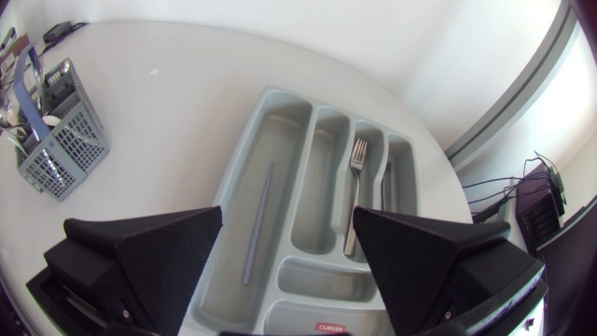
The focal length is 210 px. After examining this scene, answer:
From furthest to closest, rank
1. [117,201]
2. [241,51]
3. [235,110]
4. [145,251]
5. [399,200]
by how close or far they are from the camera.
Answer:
[241,51] > [235,110] > [399,200] > [117,201] > [145,251]

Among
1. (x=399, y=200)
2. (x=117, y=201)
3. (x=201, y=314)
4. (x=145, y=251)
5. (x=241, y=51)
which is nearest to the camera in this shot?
(x=145, y=251)

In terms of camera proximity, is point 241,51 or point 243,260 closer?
point 243,260

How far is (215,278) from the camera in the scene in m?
0.214

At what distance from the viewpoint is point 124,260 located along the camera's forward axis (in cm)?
3.5

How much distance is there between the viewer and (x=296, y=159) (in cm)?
29.6

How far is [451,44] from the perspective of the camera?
411 millimetres

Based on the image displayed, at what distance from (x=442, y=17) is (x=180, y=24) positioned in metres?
0.779

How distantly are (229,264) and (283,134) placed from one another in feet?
0.719

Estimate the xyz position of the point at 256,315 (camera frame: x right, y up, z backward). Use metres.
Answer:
(-0.035, -0.168, -0.179)

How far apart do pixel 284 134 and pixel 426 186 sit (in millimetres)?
314

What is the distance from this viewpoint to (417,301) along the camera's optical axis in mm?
47

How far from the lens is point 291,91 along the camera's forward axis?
0.332m

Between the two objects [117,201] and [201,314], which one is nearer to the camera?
[201,314]

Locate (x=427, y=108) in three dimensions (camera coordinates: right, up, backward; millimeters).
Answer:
(480, 169, -615)

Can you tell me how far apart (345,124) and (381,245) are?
28.6cm

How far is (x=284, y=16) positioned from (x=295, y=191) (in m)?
0.496

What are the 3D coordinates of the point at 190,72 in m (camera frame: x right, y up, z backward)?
(-0.215, 0.184, -0.398)

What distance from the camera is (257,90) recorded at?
16.06 inches

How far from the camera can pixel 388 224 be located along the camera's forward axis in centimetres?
7.0

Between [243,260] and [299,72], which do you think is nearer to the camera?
[243,260]

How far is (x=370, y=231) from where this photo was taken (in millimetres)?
83

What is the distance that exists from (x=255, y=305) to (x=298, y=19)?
24.70 inches
